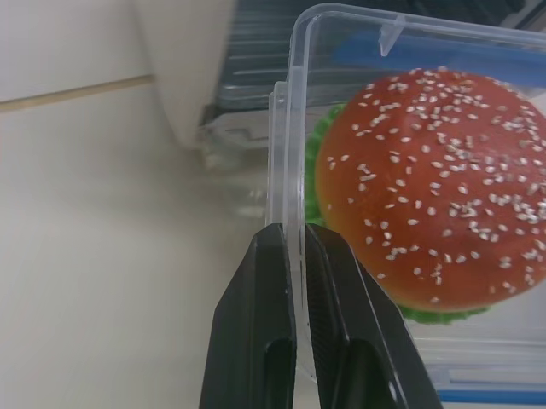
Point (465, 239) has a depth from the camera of 11 cm.
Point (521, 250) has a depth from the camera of 11 cm.
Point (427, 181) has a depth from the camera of 12 cm.
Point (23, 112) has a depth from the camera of 21 cm.
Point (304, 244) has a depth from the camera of 9 cm.
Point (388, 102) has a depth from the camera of 13 cm.
